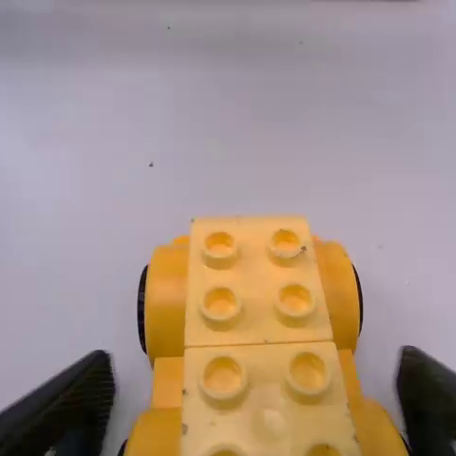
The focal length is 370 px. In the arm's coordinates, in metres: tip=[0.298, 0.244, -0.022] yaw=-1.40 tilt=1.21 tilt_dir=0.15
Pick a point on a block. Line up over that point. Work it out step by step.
Block: at (255, 292)
Spot straight below the gripper: (253, 369)
Offset right in the picture ≈ -0.001 m
Offset up in the picture ≈ 0.007 m
Picture right, in the arm's axes = (cos(yaw), sin(yaw)) = (cos(-1.40), sin(-1.40)) = (0.170, -0.985)
Picture up, in the arm's axes = (-sin(yaw), cos(yaw)) = (0.985, 0.170)
Move = offset right · picture right + offset up · picture up = -0.001 · (0.170, -0.985) + 0.007 · (0.985, 0.170) = (0.007, 0.002) m
Goal = tip + move = (0.298, 0.244) + (0.007, 0.002) = (0.305, 0.246) m
Length of the move = √(0.007² + 0.002²) = 0.007 m
Already lined up (within 0.02 m)? 0.007 < 0.02, so yes
